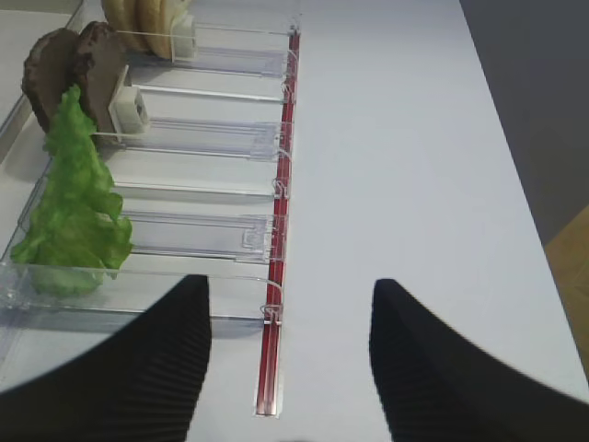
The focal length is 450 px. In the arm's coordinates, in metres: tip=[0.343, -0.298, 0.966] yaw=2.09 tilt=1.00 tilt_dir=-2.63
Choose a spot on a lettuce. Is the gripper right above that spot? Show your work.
Lettuce: pixel (73, 207)
Spot straight below the gripper: (291, 422)
Gap right in the picture ≈ -0.129 m
Gap up in the picture ≈ 0.104 m
Picture right, in the arm's axes = (cos(yaw), sin(yaw)) = (cos(2.09), sin(2.09)) = (-0.496, 0.868)
Picture up, in the arm's axes = (-sin(yaw), cos(yaw)) = (-0.868, -0.496)
Move = gap right * picture right + gap up * picture up = -0.129 * (-0.496, 0.868) + 0.104 * (-0.868, -0.496) = (-0.026, -0.164) m
New position = tip + move = (0.343, -0.298) + (-0.026, -0.164) = (0.317, -0.462) m
Length of the move = sqrt((-0.026)^2 + (-0.164)^2) = 0.166 m
Lined up (within 0.02 m)? 0.166 >= 0.02, so no
